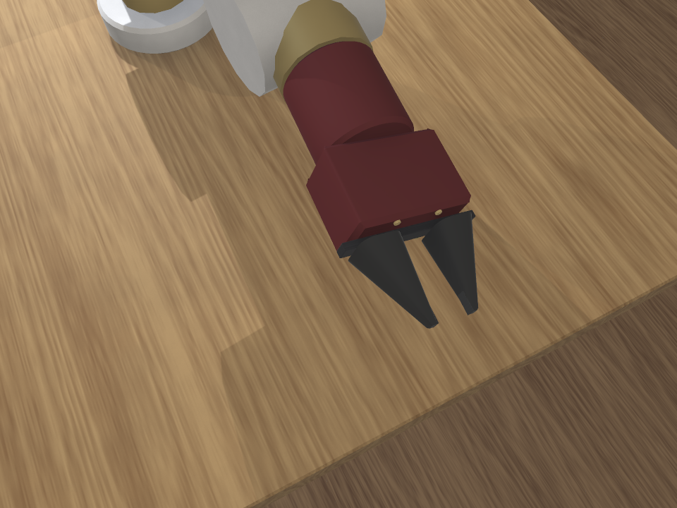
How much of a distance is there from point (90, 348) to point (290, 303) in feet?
0.567

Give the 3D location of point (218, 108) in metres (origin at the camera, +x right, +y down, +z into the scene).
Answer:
(-0.125, -0.153, 0.657)

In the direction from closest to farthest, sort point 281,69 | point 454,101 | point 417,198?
point 417,198
point 281,69
point 454,101

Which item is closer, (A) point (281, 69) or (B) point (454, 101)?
(A) point (281, 69)

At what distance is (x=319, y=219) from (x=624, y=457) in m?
1.055

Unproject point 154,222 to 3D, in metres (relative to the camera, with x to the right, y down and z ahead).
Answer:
(-0.173, -0.030, 0.591)

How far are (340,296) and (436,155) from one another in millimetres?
168

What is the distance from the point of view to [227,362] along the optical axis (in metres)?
0.523

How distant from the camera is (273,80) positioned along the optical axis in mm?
474

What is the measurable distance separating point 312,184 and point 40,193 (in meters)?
0.325

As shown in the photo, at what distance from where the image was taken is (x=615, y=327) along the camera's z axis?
145.1 centimetres

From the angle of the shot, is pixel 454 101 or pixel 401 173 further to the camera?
pixel 454 101

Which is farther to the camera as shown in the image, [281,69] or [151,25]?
[151,25]

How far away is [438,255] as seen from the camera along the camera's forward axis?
42.7 cm

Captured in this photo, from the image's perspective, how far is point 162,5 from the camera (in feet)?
2.212

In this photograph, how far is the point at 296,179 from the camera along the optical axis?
61.0cm

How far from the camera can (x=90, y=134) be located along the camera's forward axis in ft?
2.115

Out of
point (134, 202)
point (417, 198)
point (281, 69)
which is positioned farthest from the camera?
point (134, 202)

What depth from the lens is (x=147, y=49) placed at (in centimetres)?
68.8

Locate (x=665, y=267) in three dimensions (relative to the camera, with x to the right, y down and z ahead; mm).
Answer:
(289, 12, 554)

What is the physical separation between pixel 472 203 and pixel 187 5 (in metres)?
0.378

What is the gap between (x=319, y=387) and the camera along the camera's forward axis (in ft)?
1.674

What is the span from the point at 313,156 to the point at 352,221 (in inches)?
2.87
